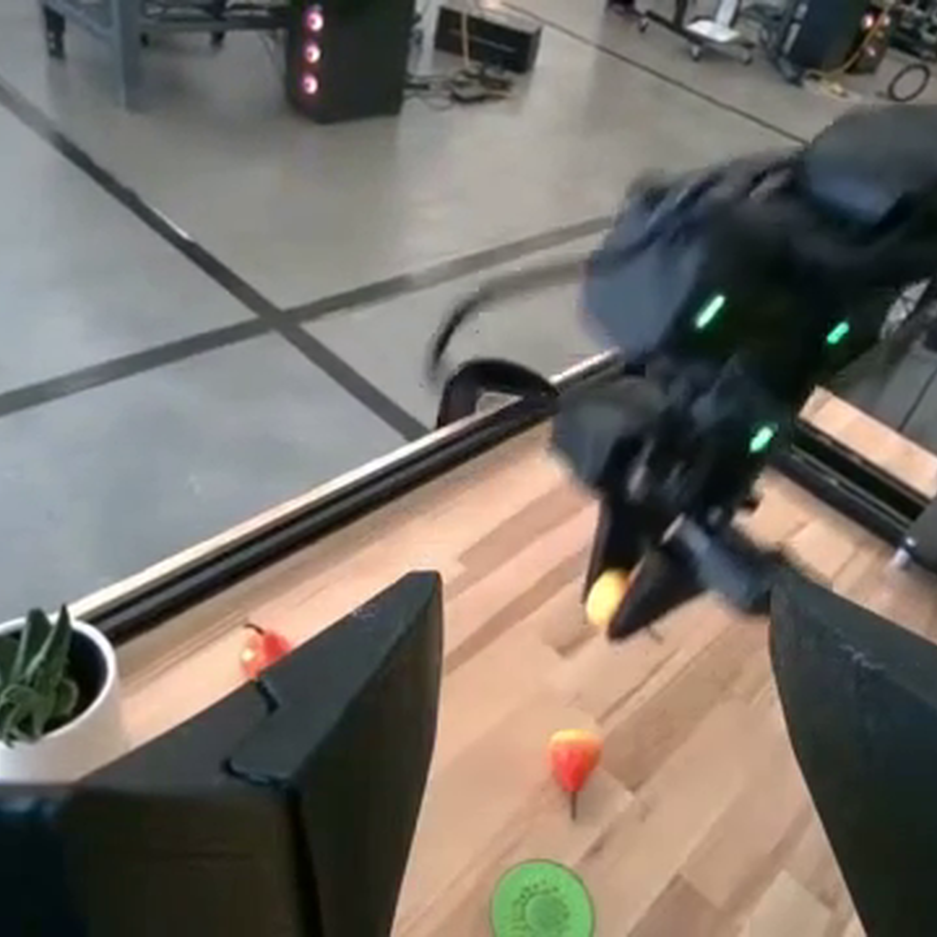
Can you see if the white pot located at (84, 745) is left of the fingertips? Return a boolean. true
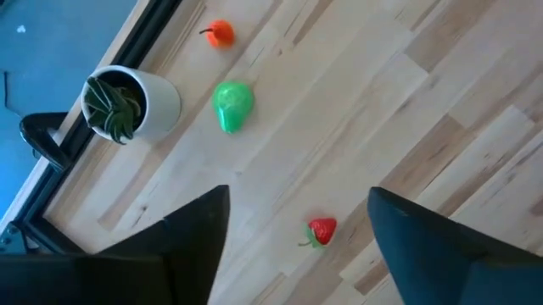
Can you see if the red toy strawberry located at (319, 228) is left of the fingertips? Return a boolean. false
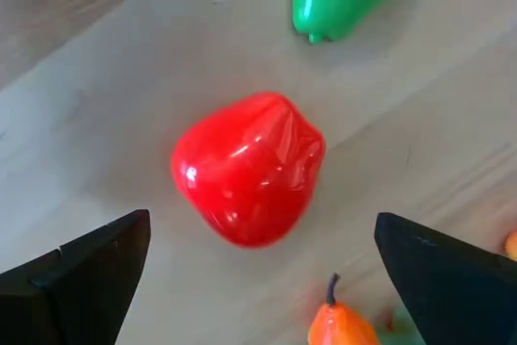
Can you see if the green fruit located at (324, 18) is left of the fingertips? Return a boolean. false
